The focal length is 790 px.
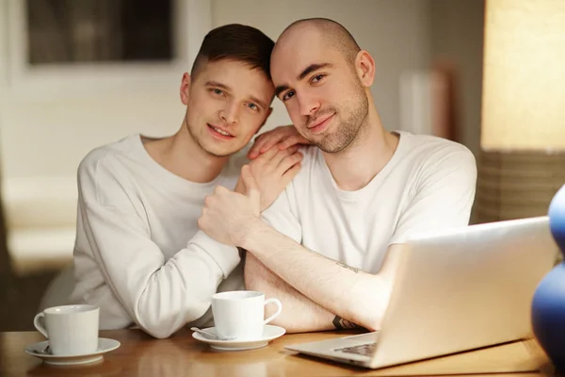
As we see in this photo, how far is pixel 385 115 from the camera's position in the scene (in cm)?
282

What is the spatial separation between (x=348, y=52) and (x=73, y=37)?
11.7ft

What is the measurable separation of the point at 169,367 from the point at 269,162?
594 millimetres

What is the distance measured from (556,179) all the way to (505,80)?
15.6 inches

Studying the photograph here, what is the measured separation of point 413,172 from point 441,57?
2301mm

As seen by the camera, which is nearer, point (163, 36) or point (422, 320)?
point (422, 320)

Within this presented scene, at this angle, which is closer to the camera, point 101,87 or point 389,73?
point 389,73

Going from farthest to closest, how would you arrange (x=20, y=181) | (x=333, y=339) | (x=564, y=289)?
(x=20, y=181), (x=333, y=339), (x=564, y=289)

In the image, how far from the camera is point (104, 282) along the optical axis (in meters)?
1.74

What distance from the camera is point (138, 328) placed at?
166 cm

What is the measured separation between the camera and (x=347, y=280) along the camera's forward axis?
1459mm

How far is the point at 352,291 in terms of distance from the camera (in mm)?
1448

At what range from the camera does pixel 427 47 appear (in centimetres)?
368

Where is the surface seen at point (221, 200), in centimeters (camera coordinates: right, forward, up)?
(-12, 162, -2)

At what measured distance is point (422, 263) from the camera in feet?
3.71

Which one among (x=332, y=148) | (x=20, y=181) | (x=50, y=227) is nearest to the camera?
(x=332, y=148)

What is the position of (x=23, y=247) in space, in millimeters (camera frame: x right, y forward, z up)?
(-1091, 3328, -248)

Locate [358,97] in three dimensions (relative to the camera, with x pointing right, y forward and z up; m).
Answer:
(0.16, 1.69, 0.19)

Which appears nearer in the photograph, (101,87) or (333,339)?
(333,339)

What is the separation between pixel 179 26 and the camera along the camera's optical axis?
4.79 metres

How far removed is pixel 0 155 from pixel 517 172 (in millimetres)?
3081

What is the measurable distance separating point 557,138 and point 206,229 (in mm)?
727

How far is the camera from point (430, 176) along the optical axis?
160 centimetres
